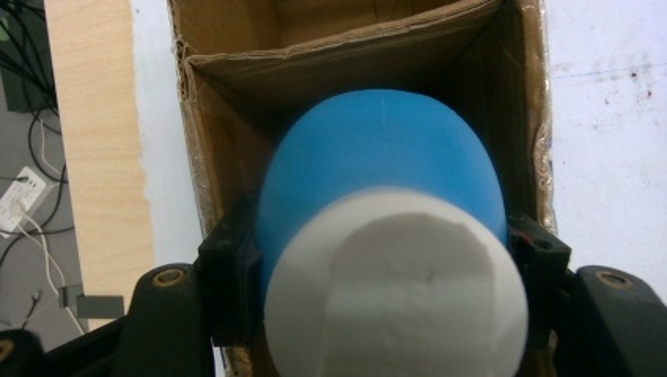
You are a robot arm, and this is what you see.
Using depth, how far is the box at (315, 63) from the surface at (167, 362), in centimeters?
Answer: 8.6
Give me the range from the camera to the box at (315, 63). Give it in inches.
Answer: 4.1
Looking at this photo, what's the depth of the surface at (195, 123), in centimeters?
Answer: 10.0
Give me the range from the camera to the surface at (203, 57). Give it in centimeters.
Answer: 9.6
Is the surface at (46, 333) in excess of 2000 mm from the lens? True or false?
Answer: False.
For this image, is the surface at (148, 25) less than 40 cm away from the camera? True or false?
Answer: True.
